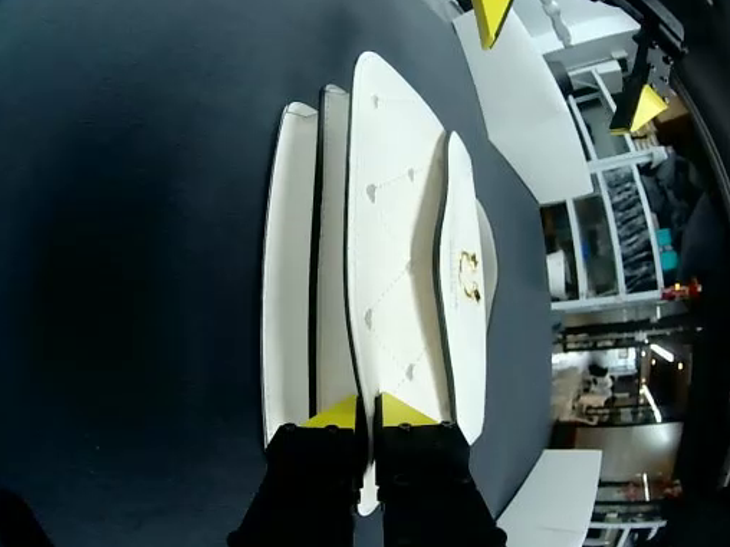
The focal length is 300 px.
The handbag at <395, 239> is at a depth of 0.125 m.
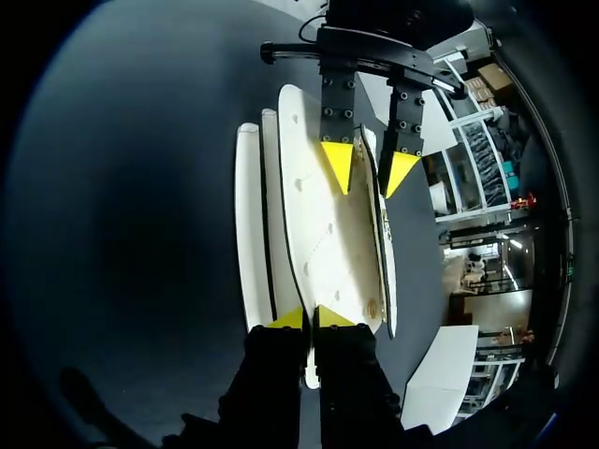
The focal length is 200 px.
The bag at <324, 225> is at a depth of 0.127 m.
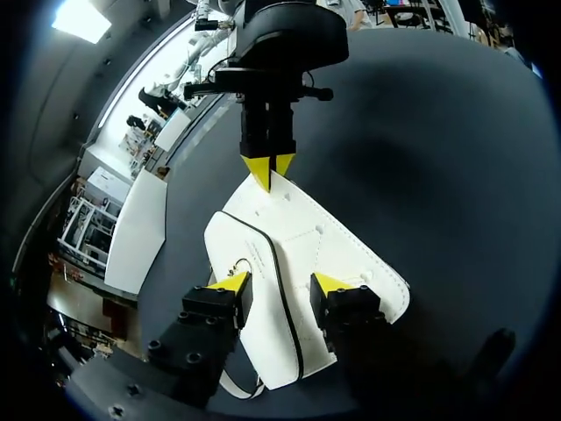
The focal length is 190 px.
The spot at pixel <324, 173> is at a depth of 0.227 m.
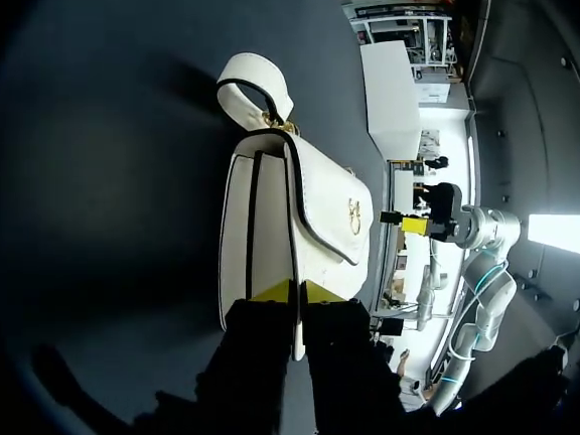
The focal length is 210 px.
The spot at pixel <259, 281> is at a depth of 0.127 m.
